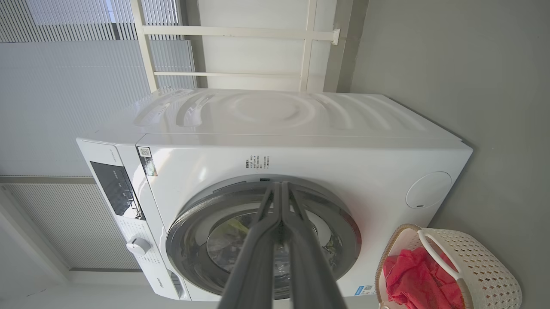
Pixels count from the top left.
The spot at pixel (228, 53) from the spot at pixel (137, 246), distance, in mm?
About 909 millimeters.
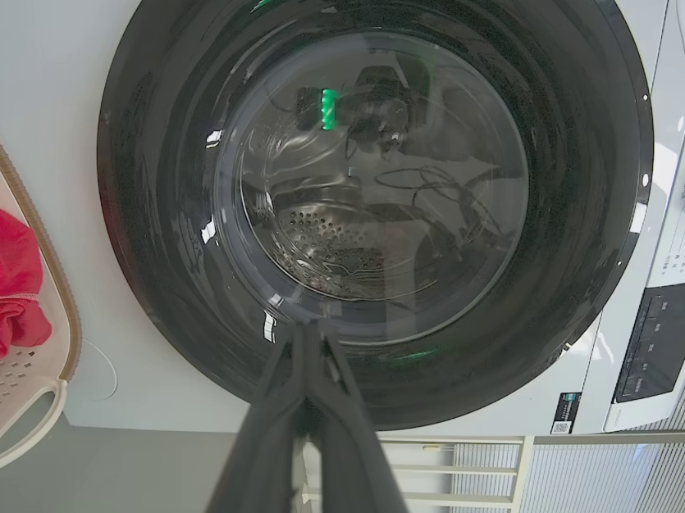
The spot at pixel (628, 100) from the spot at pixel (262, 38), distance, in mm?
About 272 millimeters.
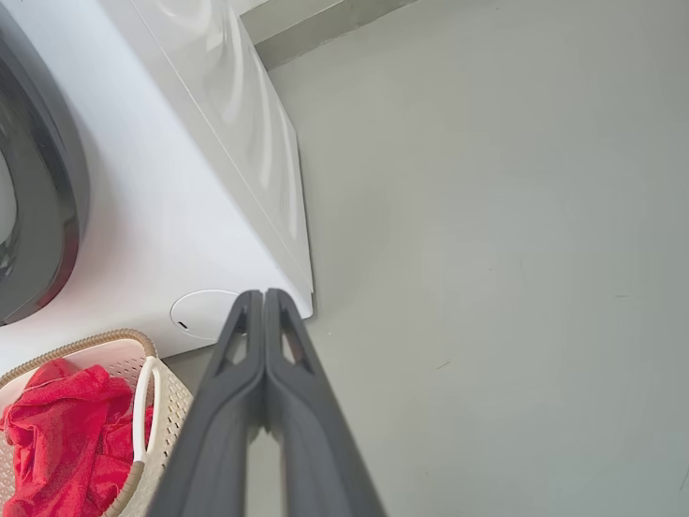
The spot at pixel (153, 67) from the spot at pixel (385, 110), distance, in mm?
About 525 millimeters.
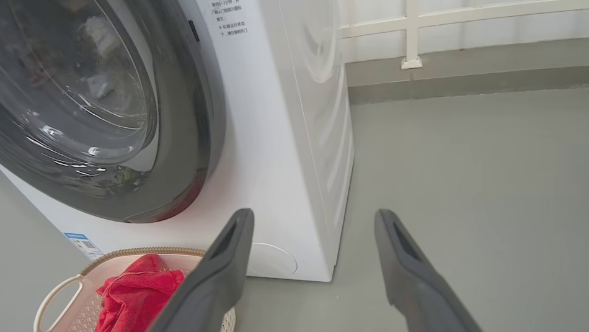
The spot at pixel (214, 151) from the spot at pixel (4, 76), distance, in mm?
About 351 millimeters.
